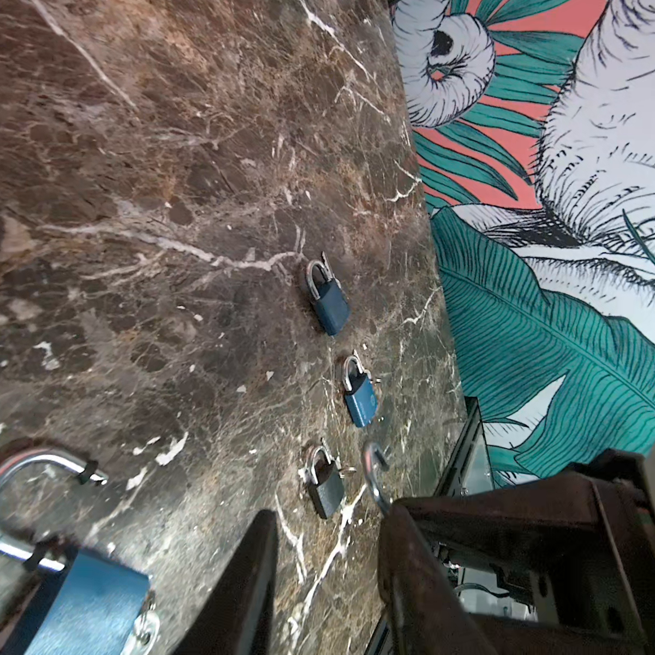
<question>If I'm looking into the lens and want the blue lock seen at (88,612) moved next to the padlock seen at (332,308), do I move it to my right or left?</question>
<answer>left</answer>
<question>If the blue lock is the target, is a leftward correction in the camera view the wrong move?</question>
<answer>no</answer>
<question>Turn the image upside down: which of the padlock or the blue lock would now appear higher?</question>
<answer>the blue lock</answer>
